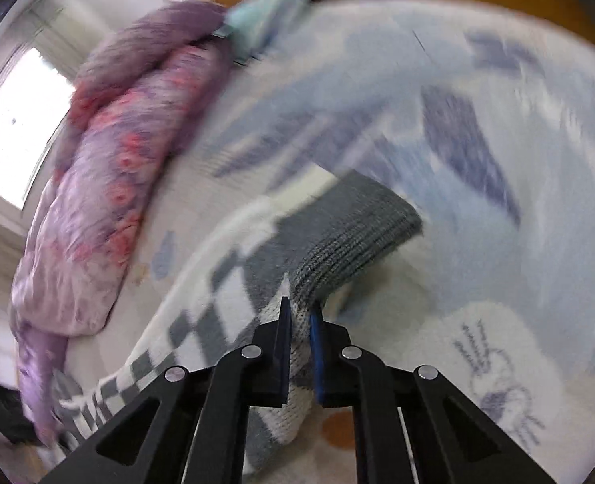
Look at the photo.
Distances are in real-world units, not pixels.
What distance separates the point at column 480, row 232 from the point at column 186, row 340? Reply in plain English. -> Looks like 27.6 cm.
Which is further into the scene, the point at column 384, row 179 or the point at column 468, row 250? Reply in plain English. -> The farther one is the point at column 384, row 179.
How far is the point at column 132, row 354 from me, looking through this camera? Reply in plain English. -> I'd say 24.6 cm.
